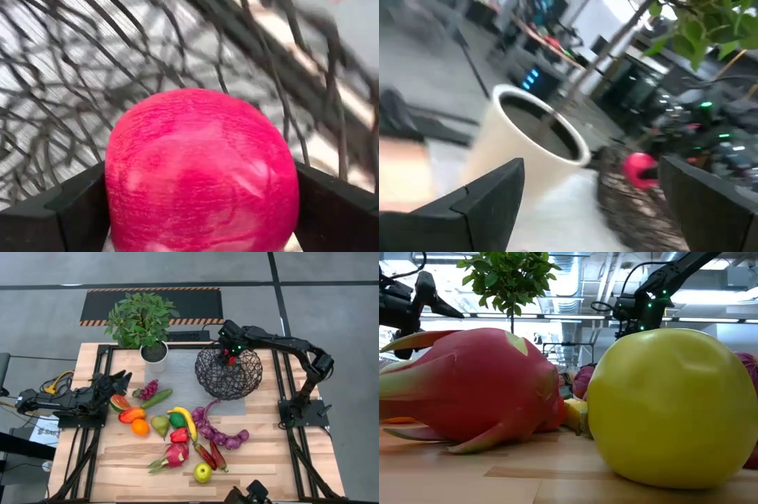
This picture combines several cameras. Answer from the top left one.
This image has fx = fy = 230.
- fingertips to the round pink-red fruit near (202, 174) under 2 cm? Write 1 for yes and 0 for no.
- 0
